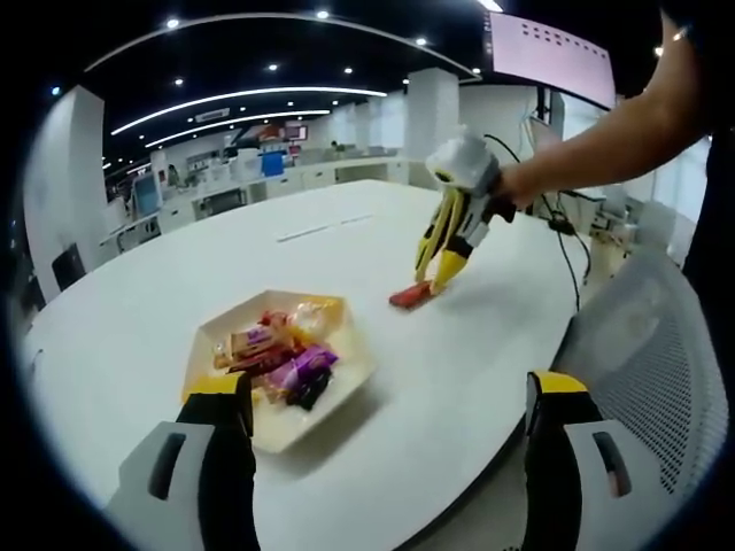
Looking through the camera, the spot at (319,411) is about 185 millimeters away.
Measured from the camera, the closer of the spot at (408,261) and the spot at (291,116) is the spot at (408,261).
The camera is separated from the spot at (440,84) by 3354 millimeters.
The depth of the spot at (188,361) is 183 millimeters.
The spot at (353,232) has a depth from the camera of 588 millimeters.
